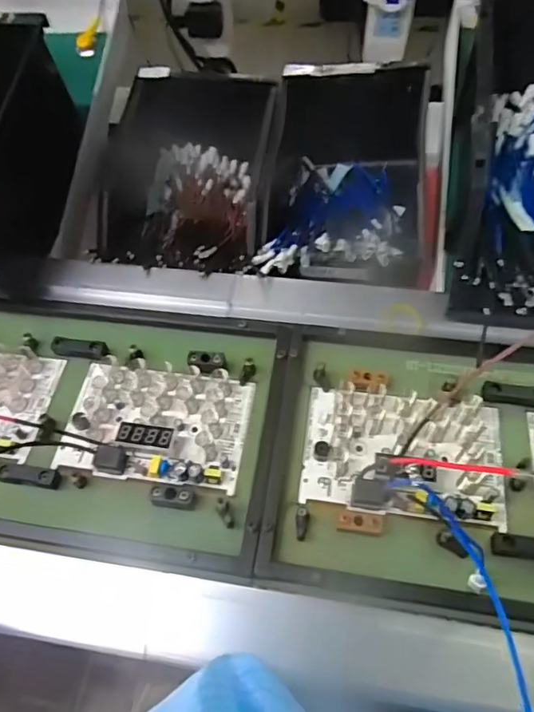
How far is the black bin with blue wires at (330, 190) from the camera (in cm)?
55.1
